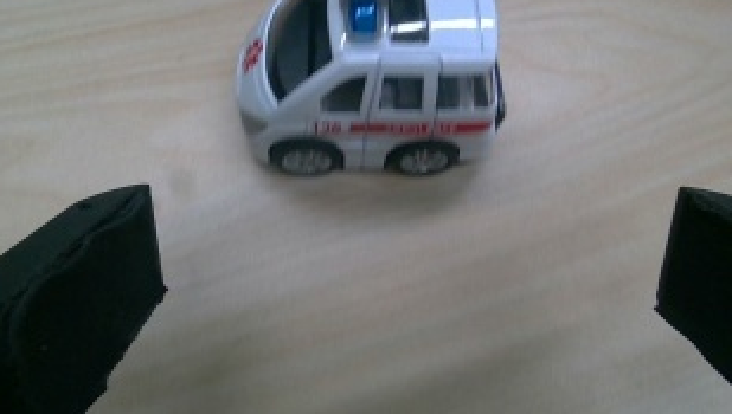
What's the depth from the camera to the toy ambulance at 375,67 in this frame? 10.1 cm
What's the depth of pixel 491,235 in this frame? 12.7 cm
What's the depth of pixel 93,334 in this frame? 6.8 cm
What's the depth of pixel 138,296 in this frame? 7.8 cm
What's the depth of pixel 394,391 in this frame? 11.2 cm
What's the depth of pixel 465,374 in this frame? 11.4 cm
